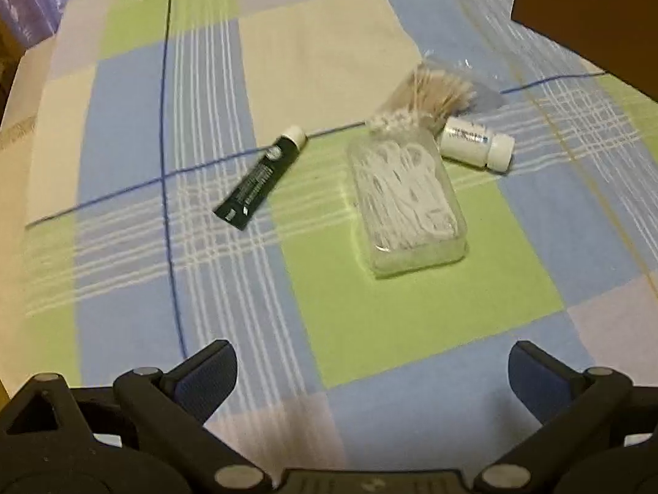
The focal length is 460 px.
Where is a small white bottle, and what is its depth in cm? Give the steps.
Location: (470, 143)
Edges: (441, 134), (512, 155)
Apparent size = sqrt((512 - 441)^2 + (155 - 134)^2) = 74 px
Actual size: about 4.9 cm
Depth = focal length * actual size / apparent size = 460 * 4.9 / 74 = 30.5 cm
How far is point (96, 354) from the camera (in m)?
0.243
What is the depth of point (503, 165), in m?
0.295
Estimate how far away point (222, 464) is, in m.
0.064
